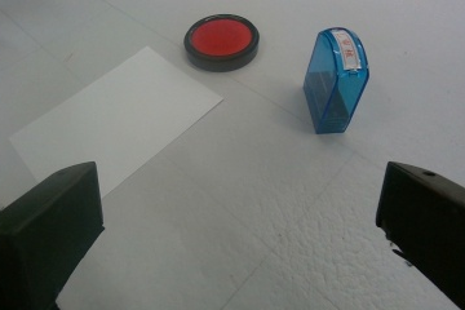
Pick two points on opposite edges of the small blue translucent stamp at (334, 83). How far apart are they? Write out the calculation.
True size ≈ 6.8 cm
Endpoints: (319, 133), (350, 31)
Size in the image = √((350 − 319)² + (133 − 31)²) = 107 px
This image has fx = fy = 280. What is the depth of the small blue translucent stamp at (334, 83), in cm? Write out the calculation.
Distance from the camera = focal length × true size / size in the image = 280 × 6.8 / 107 = 17.8 cm
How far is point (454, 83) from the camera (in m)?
0.221
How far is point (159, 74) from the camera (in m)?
0.256
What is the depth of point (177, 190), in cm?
19.3
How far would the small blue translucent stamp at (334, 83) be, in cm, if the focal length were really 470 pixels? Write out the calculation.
Distance from the camera = focal length × true size / size in the image = 470 × 6.8 / 107 = 29.9 cm
